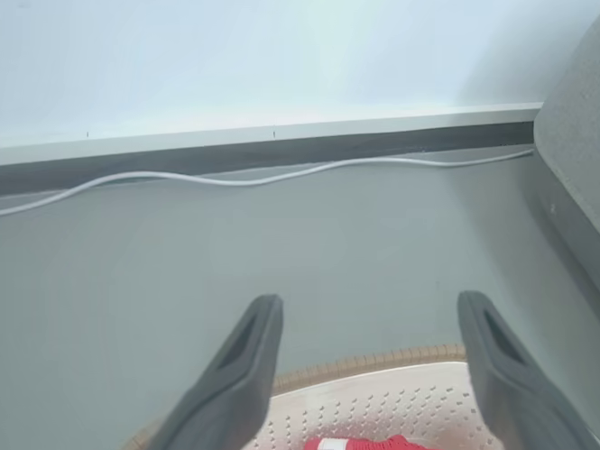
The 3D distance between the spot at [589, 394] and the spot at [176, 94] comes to 0.573 m.
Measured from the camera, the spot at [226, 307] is 0.492 m away.
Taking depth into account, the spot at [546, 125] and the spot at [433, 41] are 0.174 m apart.
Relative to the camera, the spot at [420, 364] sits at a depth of 0.285 m.
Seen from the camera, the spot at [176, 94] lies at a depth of 0.549 m.
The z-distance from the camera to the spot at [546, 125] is 0.491 m.
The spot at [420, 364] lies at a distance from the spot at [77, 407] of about 0.326 m.
